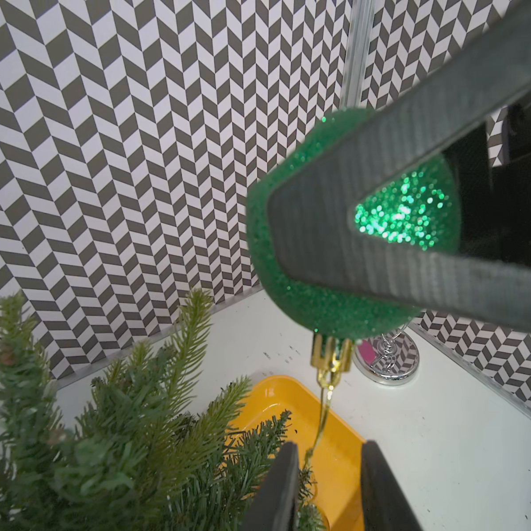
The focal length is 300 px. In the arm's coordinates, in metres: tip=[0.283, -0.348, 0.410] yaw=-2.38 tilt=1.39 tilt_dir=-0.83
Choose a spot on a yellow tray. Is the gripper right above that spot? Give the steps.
Yellow tray: pixel (280, 393)
Where the gripper would land: (309, 446)
Gap right in the image ≈ -0.002 m
Gap up in the image ≈ 0.252 m
Image right, in the arm's axes = (cos(yaw), sin(yaw)) = (cos(-2.38), sin(-2.38)) = (-0.724, -0.690)
Image up, in the arm's axes = (-sin(yaw), cos(yaw)) = (0.690, -0.724)
Move = gap right × image right + gap up × image up = -0.002 × (-0.724, -0.690) + 0.252 × (0.690, -0.724) = (0.175, -0.181) m
Goal = tip + move = (0.283, -0.348) + (0.175, -0.181) = (0.458, -0.529) m
Distance to move = √(0.175² + (-0.181)²) = 0.252 m
Lined up (within 0.02 m)? 0.252 ≥ 0.02, so no
